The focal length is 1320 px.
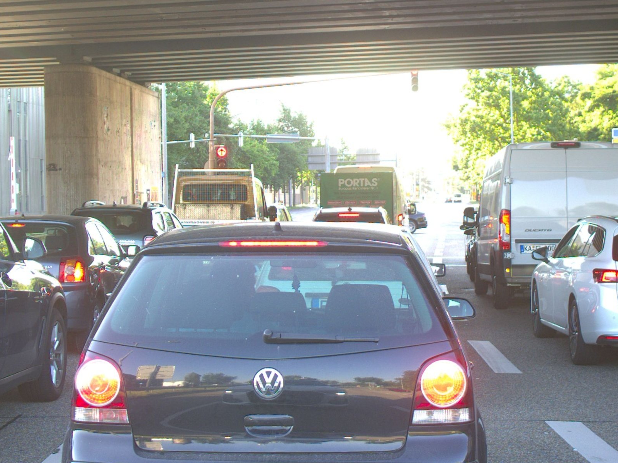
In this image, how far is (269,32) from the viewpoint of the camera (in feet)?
89.7

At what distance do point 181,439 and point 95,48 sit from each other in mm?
27528

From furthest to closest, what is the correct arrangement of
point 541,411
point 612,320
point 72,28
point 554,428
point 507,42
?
point 507,42
point 72,28
point 612,320
point 541,411
point 554,428

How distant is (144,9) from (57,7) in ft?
5.16

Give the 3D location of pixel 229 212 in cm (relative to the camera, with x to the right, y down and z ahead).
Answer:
(-170, -41, 2833)

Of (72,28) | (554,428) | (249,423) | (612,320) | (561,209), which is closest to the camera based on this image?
(249,423)

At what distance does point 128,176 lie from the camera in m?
33.1

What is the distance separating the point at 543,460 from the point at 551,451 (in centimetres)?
29

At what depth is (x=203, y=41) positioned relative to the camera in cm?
3069

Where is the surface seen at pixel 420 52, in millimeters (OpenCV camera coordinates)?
(2738, -4347, 32355)

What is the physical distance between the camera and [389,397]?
185 inches

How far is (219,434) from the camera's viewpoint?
15.3 ft

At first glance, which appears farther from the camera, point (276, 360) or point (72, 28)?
point (72, 28)

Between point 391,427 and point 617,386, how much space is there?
757 cm

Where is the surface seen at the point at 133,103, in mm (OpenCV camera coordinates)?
(-4462, -3235, 33688)

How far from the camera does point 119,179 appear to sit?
32.1 meters

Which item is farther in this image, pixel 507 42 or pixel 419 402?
pixel 507 42

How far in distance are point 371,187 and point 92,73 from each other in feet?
23.2

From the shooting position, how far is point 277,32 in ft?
89.7

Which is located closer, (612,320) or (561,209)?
(612,320)

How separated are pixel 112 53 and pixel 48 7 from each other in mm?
8046

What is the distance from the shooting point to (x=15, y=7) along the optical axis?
912 inches

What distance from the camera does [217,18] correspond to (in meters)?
25.4
